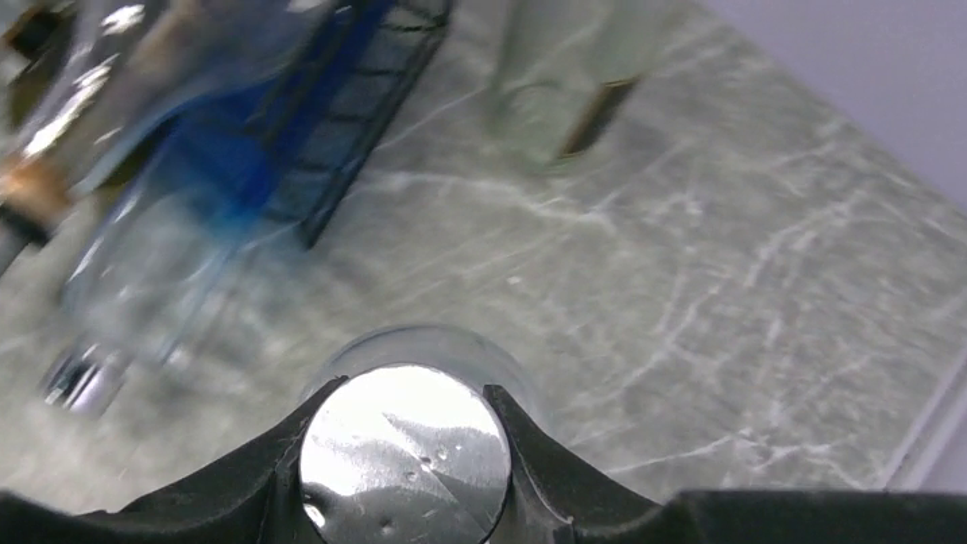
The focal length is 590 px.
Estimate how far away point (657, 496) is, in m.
0.366
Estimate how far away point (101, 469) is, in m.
0.341
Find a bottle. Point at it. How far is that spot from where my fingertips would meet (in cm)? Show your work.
Where the fingertips would meet: pixel (415, 395), depth ≈ 14.9 cm
Bottle: pixel (580, 43), depth ≈ 28.4 cm
Ahead = object depth - fingertip depth = 28.4 - 14.9 = 13.5 cm
Right of the fingertips ≈ 7.5 cm
Down from the fingertips ≈ -15.4 cm
Total distance = sqrt(ahead^2 + right^2 + down^2) = sqrt(13.5^2 + 7.5^2 + (-15.4)^2) = 21.8 cm
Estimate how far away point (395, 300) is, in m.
0.378
